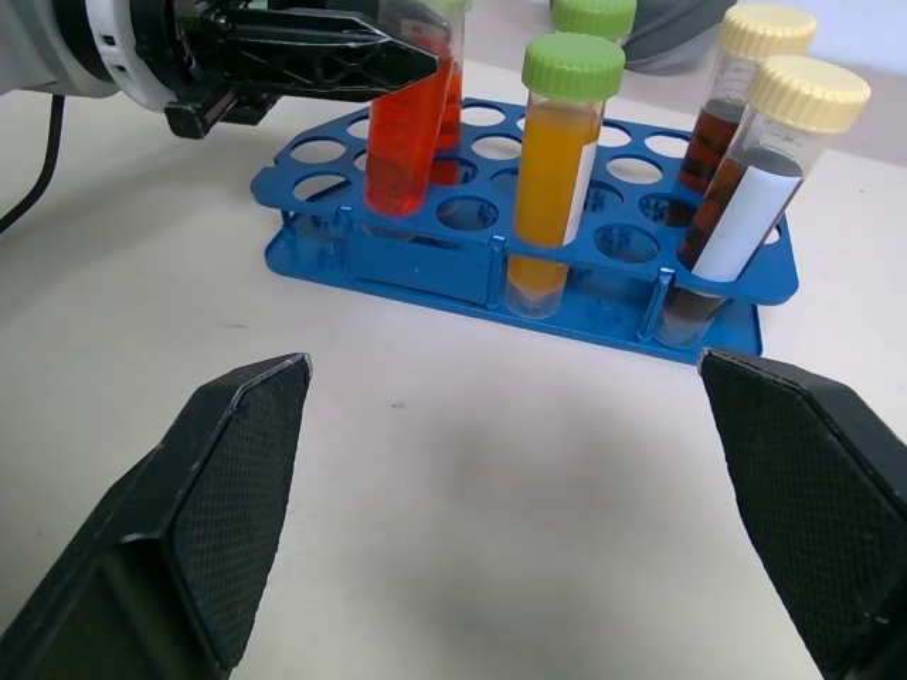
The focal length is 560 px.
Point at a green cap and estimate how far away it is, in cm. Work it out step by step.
Position in the image: (571, 67)
Edges: (524, 60), (621, 74)
Apparent size = √((621 − 524)² + (74 − 60)²) = 98 px
True size ≈ 3.3 cm
Depth = focal length × true size / apparent size = 560 × 3.3 / 98 = 18.9 cm
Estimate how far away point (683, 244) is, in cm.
22.8
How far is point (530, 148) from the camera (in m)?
0.21
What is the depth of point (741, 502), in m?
0.09
